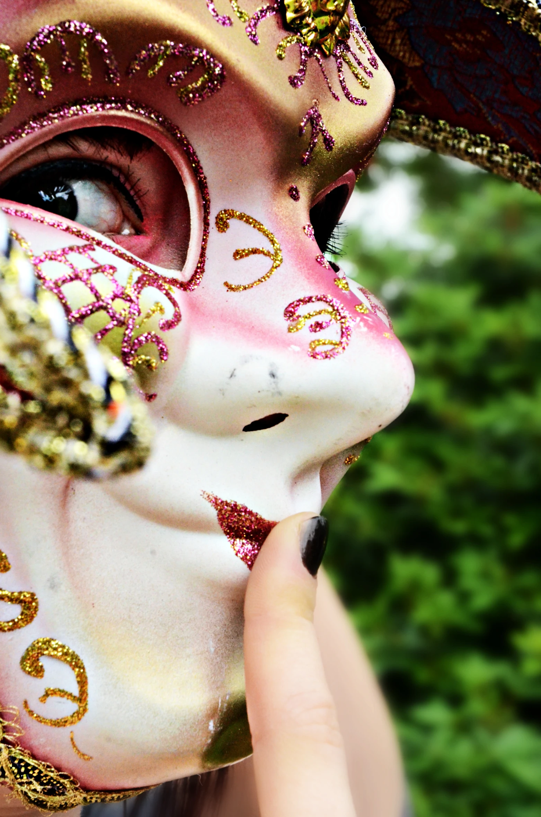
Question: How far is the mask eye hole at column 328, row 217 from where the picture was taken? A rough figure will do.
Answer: Roughly 14 inches.

